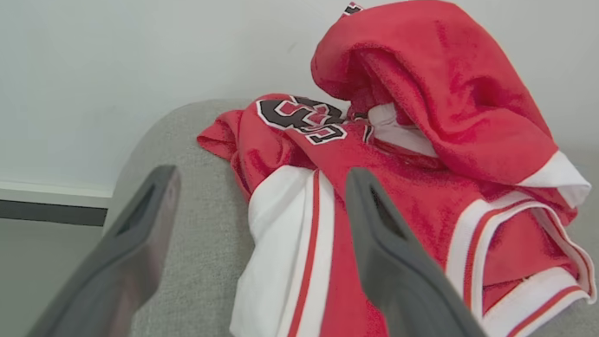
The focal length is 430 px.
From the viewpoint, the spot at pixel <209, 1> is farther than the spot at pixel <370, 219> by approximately 14.6 inches.
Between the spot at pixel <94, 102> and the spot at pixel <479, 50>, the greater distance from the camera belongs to the spot at pixel <94, 102>.
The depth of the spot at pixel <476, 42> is 9.3 inches.
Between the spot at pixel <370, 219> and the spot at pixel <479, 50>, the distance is 7.3 inches.
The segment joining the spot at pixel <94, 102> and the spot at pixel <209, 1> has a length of 7.8 inches.
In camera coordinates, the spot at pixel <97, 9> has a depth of 17.5 inches.
